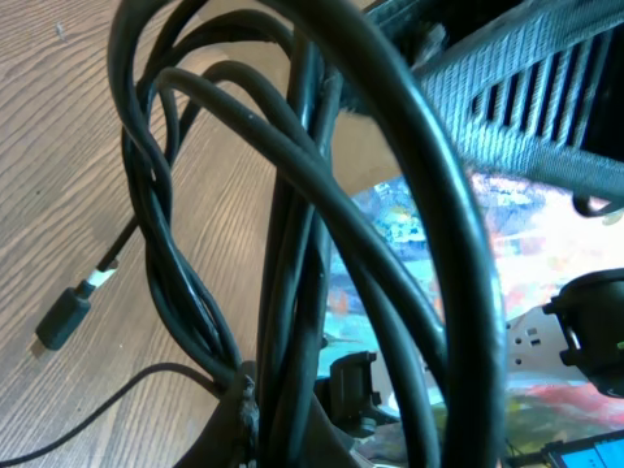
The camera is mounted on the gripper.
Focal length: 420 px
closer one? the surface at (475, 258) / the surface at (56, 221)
The surface at (475, 258) is closer to the camera.
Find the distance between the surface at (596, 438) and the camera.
I'd estimate 128.2 centimeters.
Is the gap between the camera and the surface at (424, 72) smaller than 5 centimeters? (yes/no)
No
